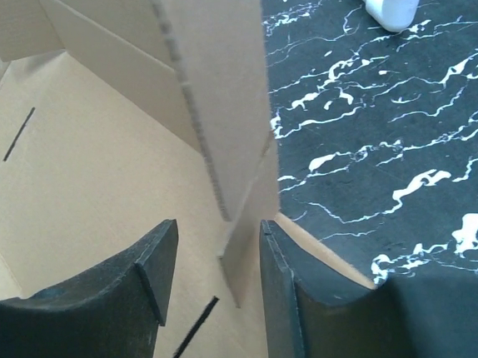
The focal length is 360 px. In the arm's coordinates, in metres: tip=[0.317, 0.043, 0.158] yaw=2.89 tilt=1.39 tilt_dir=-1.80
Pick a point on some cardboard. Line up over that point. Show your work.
Cardboard: at (82, 109)
Spot straight below the gripper: (247, 301)
Offset right in the picture ≈ -0.127 m
Offset up in the picture ≈ 0.148 m
Picture right, in the arm's axes = (cos(yaw), sin(yaw)) = (cos(2.89), sin(2.89)) = (-0.969, 0.249)
Picture up, in the arm's axes = (-sin(yaw), cos(yaw)) = (-0.249, -0.969)
Move = offset right × picture right + offset up × picture up = -0.127 × (-0.969, 0.249) + 0.148 × (-0.249, -0.969) = (0.086, -0.175) m
Goal = tip + move = (0.317, 0.043) + (0.086, -0.175) = (0.403, -0.132) m
Length of the move = √(0.086² + (-0.175)²) = 0.195 m
Lined up before the move (within 0.02 m)? 0.195 ≥ 0.02, so no
